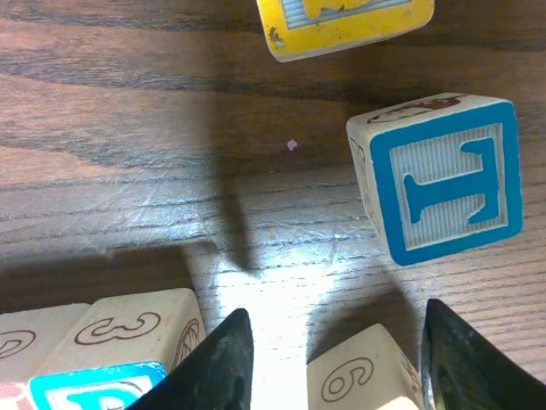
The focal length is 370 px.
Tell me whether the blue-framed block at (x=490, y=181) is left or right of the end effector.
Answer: right
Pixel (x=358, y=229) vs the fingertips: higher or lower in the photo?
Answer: Higher
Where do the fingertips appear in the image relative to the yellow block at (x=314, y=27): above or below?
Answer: Below
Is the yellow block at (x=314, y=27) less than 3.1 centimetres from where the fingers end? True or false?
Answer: False
